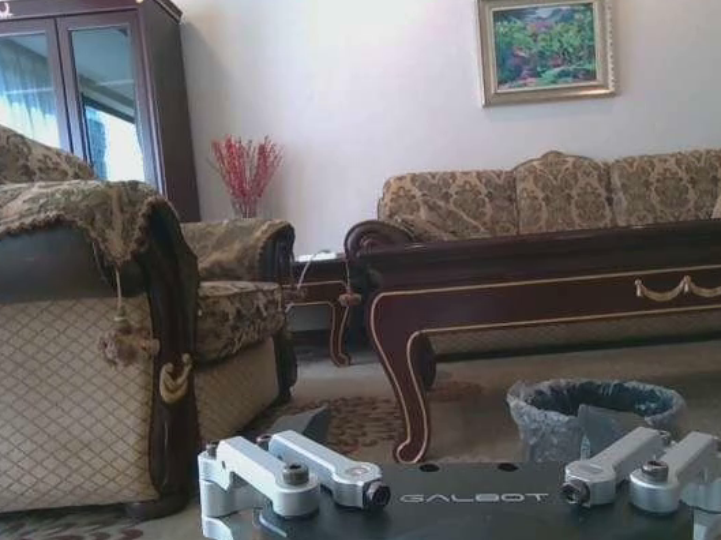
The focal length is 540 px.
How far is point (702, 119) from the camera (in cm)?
324.3
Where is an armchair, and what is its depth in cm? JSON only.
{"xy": [141, 344], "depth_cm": 93.2}
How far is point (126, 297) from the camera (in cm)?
99.5
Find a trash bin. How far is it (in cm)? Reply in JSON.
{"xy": [560, 430], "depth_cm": 67.9}
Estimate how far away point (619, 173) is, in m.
3.00
